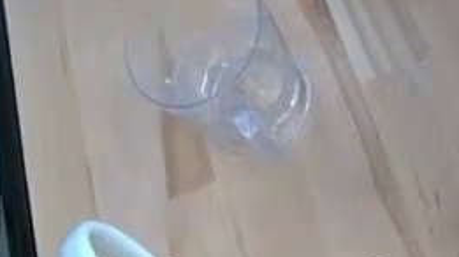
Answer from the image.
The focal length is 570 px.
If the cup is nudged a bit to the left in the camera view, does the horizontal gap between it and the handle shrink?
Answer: yes
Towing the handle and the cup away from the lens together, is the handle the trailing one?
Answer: yes
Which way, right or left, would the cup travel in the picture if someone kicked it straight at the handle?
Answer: left
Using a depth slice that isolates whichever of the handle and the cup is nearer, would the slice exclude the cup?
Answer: yes
